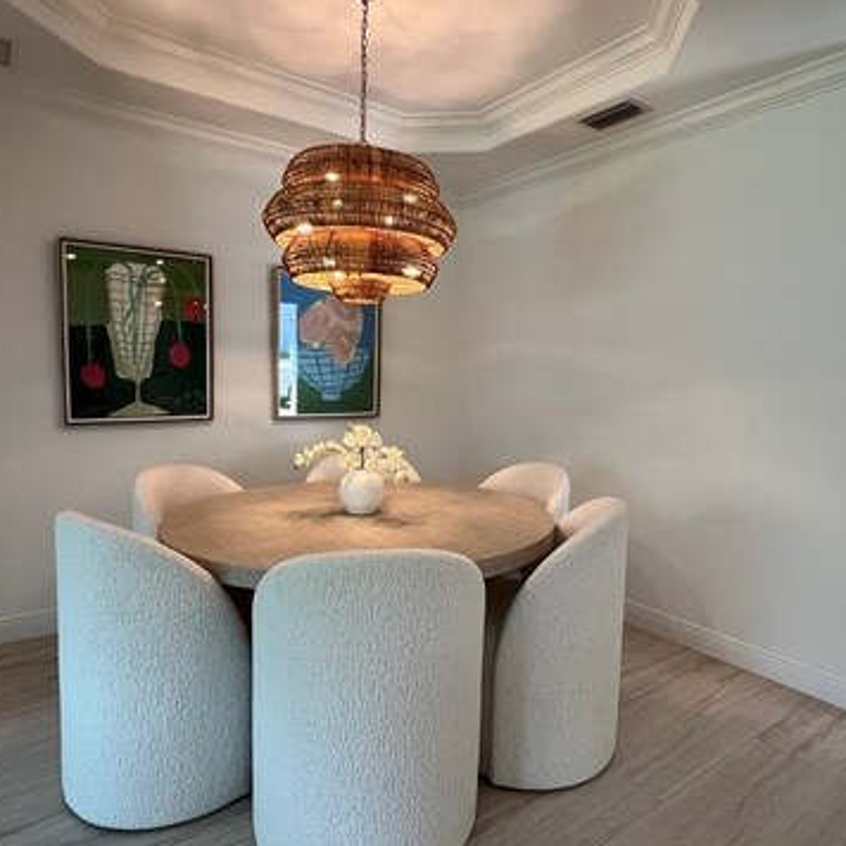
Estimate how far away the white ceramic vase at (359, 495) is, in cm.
241.2
